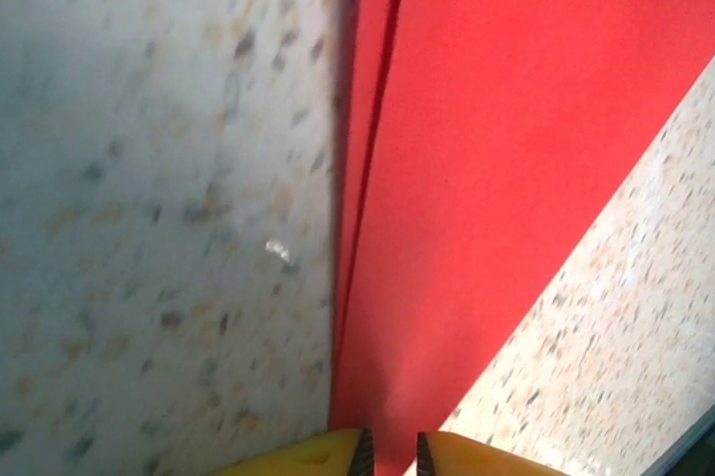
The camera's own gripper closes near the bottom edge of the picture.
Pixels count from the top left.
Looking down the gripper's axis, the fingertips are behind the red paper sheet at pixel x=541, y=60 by 2.4 centimeters.
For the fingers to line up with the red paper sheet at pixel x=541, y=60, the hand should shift 2.4 centimeters to the right.
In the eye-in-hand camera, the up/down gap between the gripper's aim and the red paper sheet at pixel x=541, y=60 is 6.4 centimeters up.
